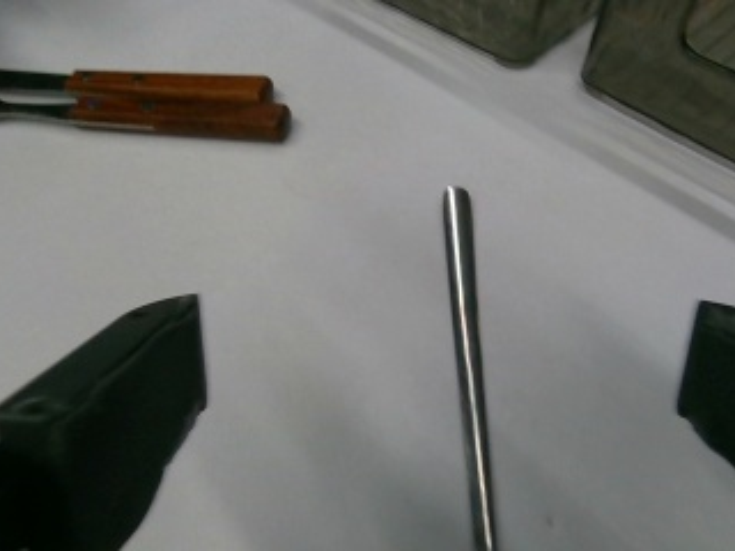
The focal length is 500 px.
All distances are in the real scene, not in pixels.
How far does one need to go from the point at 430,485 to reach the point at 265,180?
0.416 feet

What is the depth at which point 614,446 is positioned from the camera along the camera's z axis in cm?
12.7

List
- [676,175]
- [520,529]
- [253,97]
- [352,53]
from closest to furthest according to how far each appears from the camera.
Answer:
[520,529], [676,175], [253,97], [352,53]

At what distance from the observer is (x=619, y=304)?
0.149 m

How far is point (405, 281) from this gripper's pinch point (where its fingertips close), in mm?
51

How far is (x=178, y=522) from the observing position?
0.130 metres

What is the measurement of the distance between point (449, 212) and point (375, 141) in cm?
4.8

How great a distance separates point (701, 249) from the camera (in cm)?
15.6

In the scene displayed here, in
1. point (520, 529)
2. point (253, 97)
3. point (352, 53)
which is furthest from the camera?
point (352, 53)

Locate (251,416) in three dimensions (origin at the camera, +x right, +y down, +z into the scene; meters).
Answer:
(-0.033, 0.040, 0.144)

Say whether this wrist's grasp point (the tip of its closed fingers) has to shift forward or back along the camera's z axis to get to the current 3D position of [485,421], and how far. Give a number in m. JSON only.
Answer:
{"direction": "forward", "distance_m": 0.023}

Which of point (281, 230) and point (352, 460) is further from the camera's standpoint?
point (281, 230)

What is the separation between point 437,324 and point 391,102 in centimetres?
10.9

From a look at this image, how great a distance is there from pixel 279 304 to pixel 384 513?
72mm

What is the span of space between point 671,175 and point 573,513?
12.5 centimetres

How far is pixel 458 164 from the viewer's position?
0.620 ft

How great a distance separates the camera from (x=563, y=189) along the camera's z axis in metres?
0.177

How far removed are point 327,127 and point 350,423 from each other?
0.125m

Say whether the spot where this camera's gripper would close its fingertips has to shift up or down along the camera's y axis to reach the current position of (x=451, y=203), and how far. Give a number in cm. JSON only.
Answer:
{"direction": "up", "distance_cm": 3.2}

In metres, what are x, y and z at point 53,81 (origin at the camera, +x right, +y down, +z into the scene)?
(-0.145, -0.090, 0.236)

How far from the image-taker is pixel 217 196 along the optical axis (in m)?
0.194

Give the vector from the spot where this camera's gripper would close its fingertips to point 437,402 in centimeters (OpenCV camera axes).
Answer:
(0.6, 2.9, 2.8)

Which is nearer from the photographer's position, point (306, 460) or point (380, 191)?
point (306, 460)

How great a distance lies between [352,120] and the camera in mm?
209

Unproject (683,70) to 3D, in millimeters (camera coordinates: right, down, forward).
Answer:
(112, -73, 171)

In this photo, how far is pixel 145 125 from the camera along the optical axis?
0.215 meters

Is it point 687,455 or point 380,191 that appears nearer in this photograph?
point 687,455
